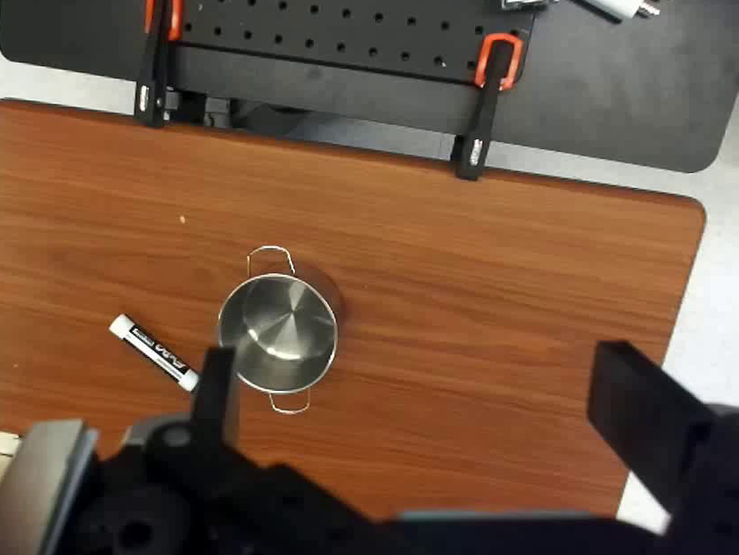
[request] Could you estimate how far the spot at pixel (x=111, y=120) is from the camera? Roughly is fine.
[reply] That's 54cm.
[request] Which is farther away in this picture, the spot at pixel (x=64, y=102) or the spot at pixel (x=693, y=70)?
[reply] It's the spot at pixel (x=64, y=102).
[request] What depth would a depth sensor at the camera report for the spot at pixel (x=344, y=400)? Roughly is fine.
[reply] About 58cm from the camera.
[request] Based on this photo, what's the distance between the spot at pixel (x=111, y=120) and the spot at pixel (x=344, y=400)? Roughly is fine.
[reply] Close to 31cm.
[request] Give an estimate of the distance between the spot at pixel (x=202, y=172) and the spot at pixel (x=693, y=70). Roughly is fine.
[reply] They're about 38cm apart.
